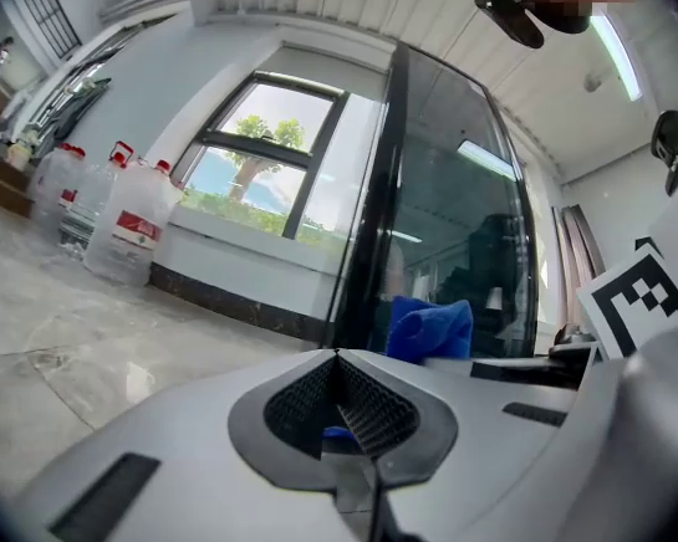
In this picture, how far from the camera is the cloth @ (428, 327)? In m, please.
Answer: Roughly 0.126 m from the viewpoint.
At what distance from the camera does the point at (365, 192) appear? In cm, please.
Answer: Close to 23.3 cm.
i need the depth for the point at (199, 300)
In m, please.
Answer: I'd say 0.688 m.
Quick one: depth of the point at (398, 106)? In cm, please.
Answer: Approximately 26.7 cm.
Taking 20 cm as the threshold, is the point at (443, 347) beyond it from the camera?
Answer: nope
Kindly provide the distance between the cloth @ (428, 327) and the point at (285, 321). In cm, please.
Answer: Around 71.2 cm, point to point.
